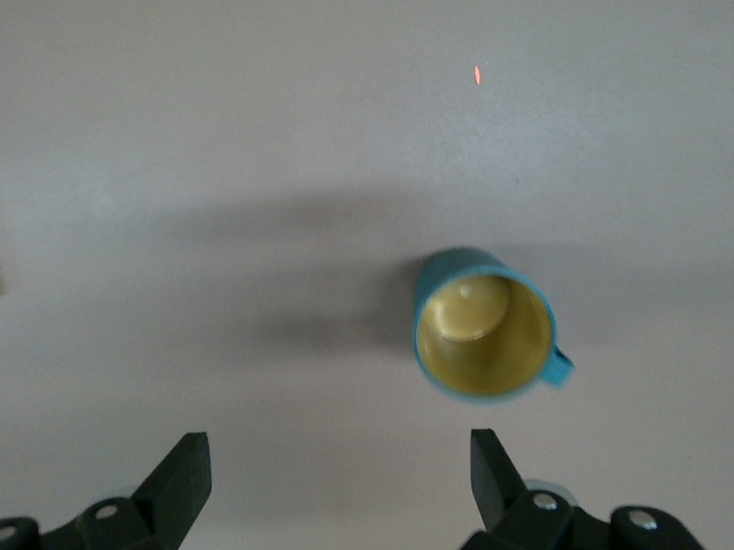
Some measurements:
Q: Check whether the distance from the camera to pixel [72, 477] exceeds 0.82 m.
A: no
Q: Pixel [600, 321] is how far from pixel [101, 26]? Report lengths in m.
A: around 0.432 m
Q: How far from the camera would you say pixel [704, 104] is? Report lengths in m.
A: around 0.299 m
